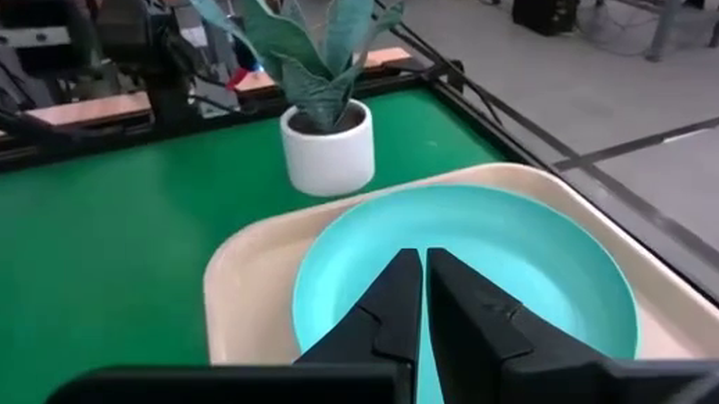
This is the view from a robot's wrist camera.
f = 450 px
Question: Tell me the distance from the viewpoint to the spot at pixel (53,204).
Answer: Approximately 51.8 cm

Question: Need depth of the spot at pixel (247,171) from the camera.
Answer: Approximately 54.5 cm

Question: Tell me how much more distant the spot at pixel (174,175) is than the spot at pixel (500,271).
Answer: Approximately 17.7 cm

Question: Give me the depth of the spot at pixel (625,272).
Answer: Approximately 35.7 cm

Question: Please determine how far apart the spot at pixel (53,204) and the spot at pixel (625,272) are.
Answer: Approximately 58.2 cm

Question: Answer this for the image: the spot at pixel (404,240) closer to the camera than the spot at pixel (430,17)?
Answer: Yes

